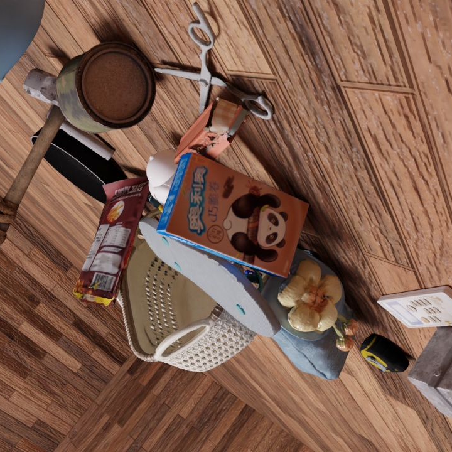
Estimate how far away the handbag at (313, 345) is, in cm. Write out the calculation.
Edges: (266, 278), (345, 362)
Actual span across the line of sight ≈ 15.1 cm
Apparent span = √((345 − 266)² + (362 − 278)²) = 115 px
Focal length ≈ 580 px
Depth = focal length × actual span / apparent span = 580 × 15.1 / 115 = 76.2 cm
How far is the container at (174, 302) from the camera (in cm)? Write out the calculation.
Edges: (134, 242), (251, 342)
Actual span across the line of sight ≈ 23.2 cm
Apparent span = √((251 − 134)² + (342 − 242)²) = 154 px
Depth = focal length × actual span / apparent span = 580 × 23.2 / 154 = 87.4 cm
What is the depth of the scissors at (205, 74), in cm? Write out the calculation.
Edges: (192, 6), (272, 115)
Actual span across the line of sight ≈ 12.5 cm
Apparent span = √((272 − 192)² + (115 − 6)²) = 135 px
Depth = focal length × actual span / apparent span = 580 × 12.5 / 135 = 53.7 cm
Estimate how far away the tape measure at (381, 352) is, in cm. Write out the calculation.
Edges: (364, 339), (405, 370)
Actual span across the line of sight ≈ 7.3 cm
Apparent span = √((405 − 364)² + (370 − 339)²) = 51 px
Depth = focal length × actual span / apparent span = 580 × 7.3 / 51 = 83.0 cm
